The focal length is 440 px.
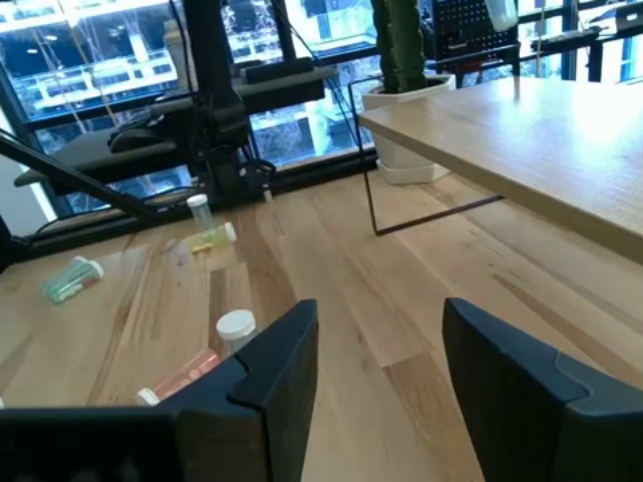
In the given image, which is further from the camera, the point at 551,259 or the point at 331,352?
the point at 551,259

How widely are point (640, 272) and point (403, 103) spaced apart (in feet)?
0.898

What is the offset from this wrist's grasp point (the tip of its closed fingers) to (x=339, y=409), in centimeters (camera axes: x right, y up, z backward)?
(-0.4, -9.7, -18.9)

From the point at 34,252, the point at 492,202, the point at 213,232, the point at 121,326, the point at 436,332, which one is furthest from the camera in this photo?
the point at 34,252

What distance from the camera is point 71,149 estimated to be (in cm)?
117.7

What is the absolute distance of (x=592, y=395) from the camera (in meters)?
0.058

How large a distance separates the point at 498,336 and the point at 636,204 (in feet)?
0.428

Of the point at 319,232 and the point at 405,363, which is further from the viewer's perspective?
the point at 319,232

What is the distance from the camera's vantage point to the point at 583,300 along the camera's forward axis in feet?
1.113

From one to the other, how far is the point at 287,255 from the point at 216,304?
110 mm

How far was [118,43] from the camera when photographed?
3153mm

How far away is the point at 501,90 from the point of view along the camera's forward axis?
1.383ft

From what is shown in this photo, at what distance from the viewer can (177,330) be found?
431 millimetres

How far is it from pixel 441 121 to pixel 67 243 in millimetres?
619

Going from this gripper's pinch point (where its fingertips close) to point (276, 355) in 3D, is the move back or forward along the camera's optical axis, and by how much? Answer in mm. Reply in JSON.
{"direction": "back", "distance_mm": 34}

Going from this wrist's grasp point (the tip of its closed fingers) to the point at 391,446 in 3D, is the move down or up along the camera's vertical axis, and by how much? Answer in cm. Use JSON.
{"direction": "down", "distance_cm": 10.7}

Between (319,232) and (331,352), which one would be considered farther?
(319,232)

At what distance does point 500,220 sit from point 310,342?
0.462 meters

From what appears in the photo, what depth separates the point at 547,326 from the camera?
1.062 feet

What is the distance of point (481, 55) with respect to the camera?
2.290 meters

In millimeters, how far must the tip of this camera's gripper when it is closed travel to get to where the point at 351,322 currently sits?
280

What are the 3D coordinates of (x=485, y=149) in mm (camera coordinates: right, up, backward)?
(104, 58, -269)

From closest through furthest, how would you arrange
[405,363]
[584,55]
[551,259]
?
[405,363]
[551,259]
[584,55]

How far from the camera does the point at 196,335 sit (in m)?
0.417

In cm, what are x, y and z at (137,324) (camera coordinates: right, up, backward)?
(-18.9, -8.7, -45.8)

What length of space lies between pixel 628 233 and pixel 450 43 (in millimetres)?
2334

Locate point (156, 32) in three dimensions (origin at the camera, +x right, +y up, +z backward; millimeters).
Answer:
(-1187, 1498, -3179)
